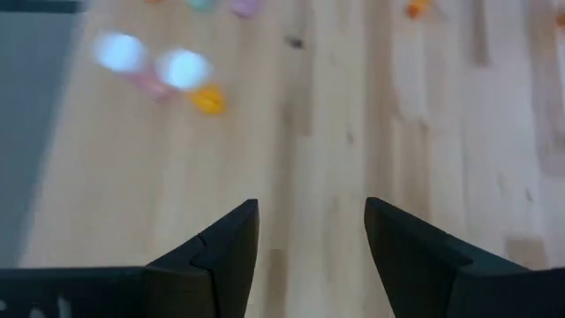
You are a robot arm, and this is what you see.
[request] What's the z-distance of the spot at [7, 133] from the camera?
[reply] roughly 131.0 centimetres
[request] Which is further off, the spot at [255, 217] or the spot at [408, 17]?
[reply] the spot at [408, 17]
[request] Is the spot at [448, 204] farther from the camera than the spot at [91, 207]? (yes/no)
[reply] yes
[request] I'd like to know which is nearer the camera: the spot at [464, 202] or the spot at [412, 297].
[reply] the spot at [412, 297]
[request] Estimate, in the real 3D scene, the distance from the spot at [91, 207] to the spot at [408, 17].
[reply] roughly 45.3 centimetres
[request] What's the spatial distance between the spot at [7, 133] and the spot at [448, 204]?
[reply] roughly 177.8 centimetres
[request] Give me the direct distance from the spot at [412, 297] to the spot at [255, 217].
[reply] roughly 5.0 centimetres
